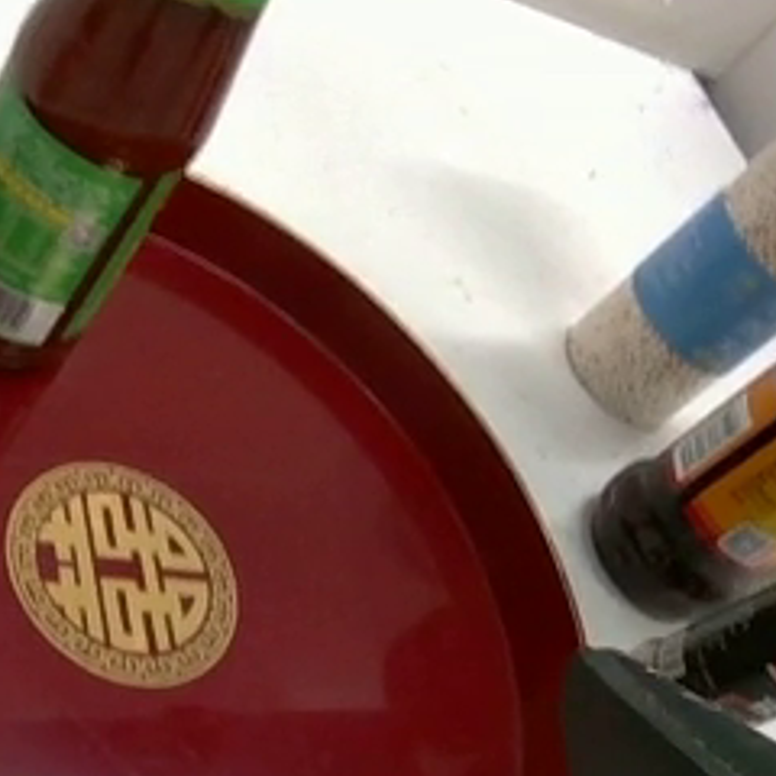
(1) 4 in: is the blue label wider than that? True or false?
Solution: false
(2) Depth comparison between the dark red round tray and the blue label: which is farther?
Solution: the blue label
